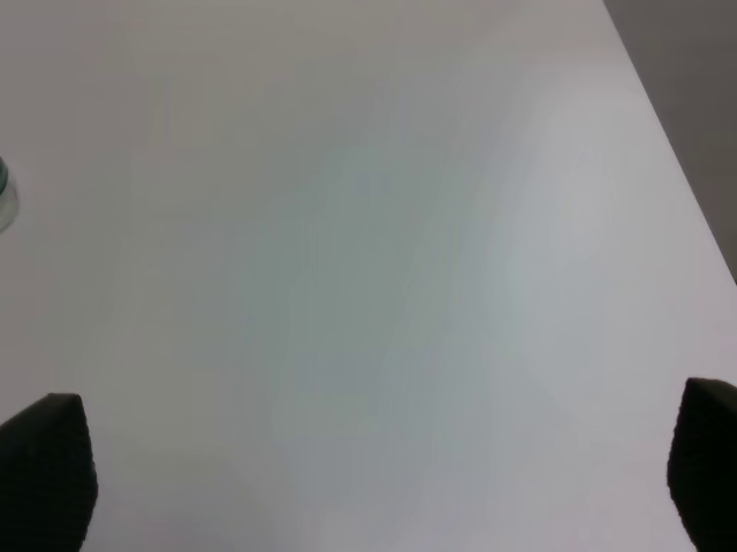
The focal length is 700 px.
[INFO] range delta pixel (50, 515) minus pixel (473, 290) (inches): -12.8
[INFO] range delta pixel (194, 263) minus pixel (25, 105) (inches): -2.5
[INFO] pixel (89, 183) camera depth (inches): 17.7
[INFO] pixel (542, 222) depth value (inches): 18.5
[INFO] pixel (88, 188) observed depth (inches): 17.6
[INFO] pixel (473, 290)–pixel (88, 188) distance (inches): 9.9
